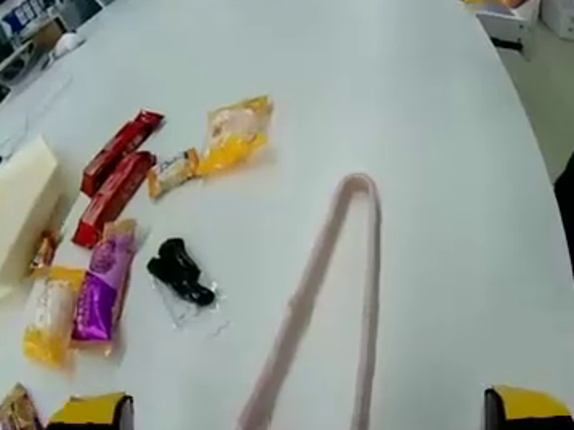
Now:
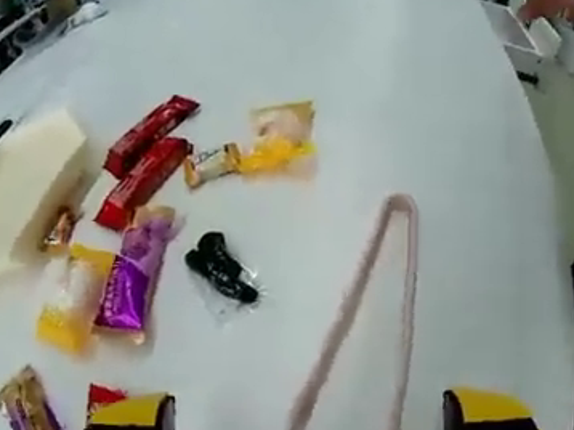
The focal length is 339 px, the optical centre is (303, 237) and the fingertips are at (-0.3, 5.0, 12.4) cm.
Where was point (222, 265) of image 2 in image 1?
[181, 270]
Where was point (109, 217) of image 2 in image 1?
[84, 236]
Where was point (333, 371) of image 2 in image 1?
[295, 363]
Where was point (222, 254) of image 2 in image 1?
[181, 259]
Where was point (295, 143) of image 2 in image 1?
[249, 140]
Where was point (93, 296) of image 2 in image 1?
[69, 312]
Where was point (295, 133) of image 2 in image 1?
[249, 130]
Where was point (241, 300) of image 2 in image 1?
[199, 303]
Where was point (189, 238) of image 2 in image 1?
[152, 247]
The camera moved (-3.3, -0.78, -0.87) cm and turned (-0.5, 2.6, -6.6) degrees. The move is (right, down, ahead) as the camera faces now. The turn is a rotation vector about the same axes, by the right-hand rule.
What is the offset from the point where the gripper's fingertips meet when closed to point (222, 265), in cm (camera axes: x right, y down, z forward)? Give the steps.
Same point in image 1: (181, 270)
Lens distortion: too large to triangulate
Depth: about 18.2 cm
Right of the camera: about -4.5 cm
Down from the camera: about 1.6 cm
Offset = (right, down, depth) - fingertips = (-4.5, 1.6, 18.2) - (-0.3, 5.0, 12.4) = (-4.2, -3.4, 5.8) cm
Is that point where the fingertips would close? no
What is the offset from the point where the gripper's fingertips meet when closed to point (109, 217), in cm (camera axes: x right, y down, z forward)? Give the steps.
Same point in image 1: (84, 236)
Lens distortion: too large to triangulate
Depth: about 21.1 cm
Right of the camera: about -13.6 cm
Down from the camera: about -1.4 cm
Offset = (right, down, depth) - fingertips = (-13.6, -1.4, 21.1) - (-0.3, 5.0, 12.4) = (-13.3, -6.4, 8.7) cm
Is that point where the fingertips would close? no
